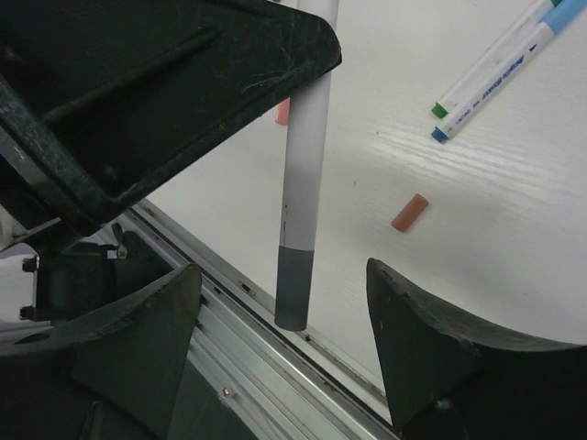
How far away is the white pen at (561, 16) from the hand's fingertips? Reply in plain English.
Answer: Measured from the fingertips, the white pen at (561, 16) is 9.2 inches away.
